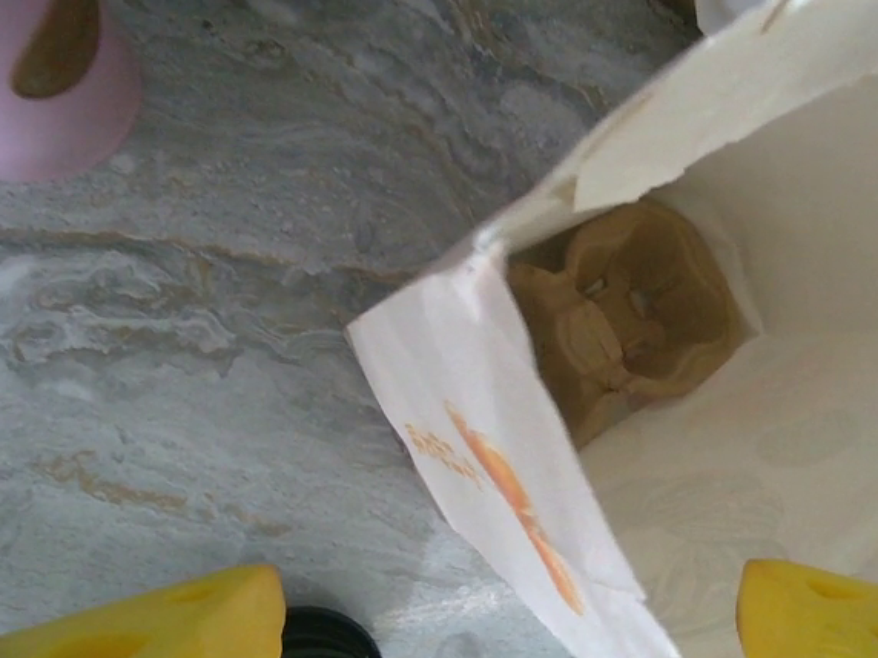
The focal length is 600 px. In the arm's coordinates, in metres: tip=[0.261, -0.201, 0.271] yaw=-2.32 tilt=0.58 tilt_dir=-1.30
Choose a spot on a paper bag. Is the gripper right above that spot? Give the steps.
Paper bag: at (814, 138)
Going straight down, the gripper lands at: (358, 449)
Offset right in the image ≈ 0.178 m
Offset up in the image ≈ 0.140 m
Image right, in the arm's axes = (cos(yaw), sin(yaw)) = (cos(-2.32), sin(-2.32)) = (-0.681, -0.732)
Image up, in the arm's axes = (-sin(yaw), cos(yaw)) = (0.732, -0.681)
Move = offset right * image right + offset up * image up = 0.178 * (-0.681, -0.732) + 0.140 * (0.732, -0.681) = (-0.019, -0.226) m
Target = tip + move = (0.261, -0.201) + (-0.019, -0.226) = (0.242, -0.427) m
Length of the move = sqrt((-0.019)^2 + (-0.226)^2) = 0.227 m
Lined up (within 0.02 m)? 0.227 >= 0.02, so no
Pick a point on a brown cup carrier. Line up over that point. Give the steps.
Brown cup carrier: at (636, 322)
Going straight down, the gripper lands at: (358, 449)
Offset right in the image ≈ 0.168 m
Offset up in the image ≈ 0.075 m
Image right, in the arm's axes = (cos(yaw), sin(yaw)) = (cos(-2.32), sin(-2.32)) = (-0.681, -0.732)
Image up, in the arm's axes = (-sin(yaw), cos(yaw)) = (0.732, -0.681)
Move = offset right * image right + offset up * image up = 0.168 * (-0.681, -0.732) + 0.075 * (0.732, -0.681) = (-0.060, -0.174) m
Target = tip + move = (0.261, -0.201) + (-0.060, -0.174) = (0.201, -0.375) m
Length of the move = sqrt((-0.060)^2 + (-0.174)^2) = 0.184 m
Lined up before moving (within 0.02 m)? 0.184 >= 0.02, so no
